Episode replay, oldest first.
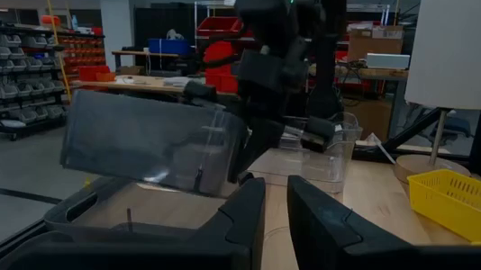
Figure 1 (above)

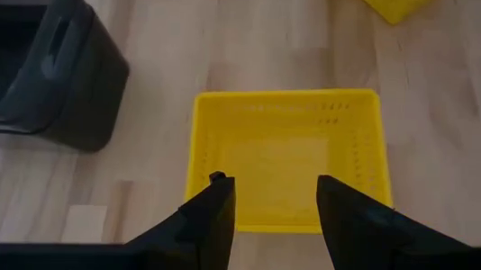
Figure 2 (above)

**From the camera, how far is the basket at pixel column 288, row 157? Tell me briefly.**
I'd estimate 0.30m.

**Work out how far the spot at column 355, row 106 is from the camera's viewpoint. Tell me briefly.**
Depth: 0.26m.

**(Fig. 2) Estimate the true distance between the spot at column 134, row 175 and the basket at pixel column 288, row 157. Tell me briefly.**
0.16m

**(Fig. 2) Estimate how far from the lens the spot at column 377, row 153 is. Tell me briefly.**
0.23m.

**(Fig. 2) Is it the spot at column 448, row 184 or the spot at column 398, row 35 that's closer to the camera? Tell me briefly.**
I'd say the spot at column 448, row 184.

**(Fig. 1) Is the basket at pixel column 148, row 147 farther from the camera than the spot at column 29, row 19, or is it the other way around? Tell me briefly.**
The spot at column 29, row 19 is further.

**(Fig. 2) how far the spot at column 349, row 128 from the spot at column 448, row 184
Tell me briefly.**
I get 0.11m.

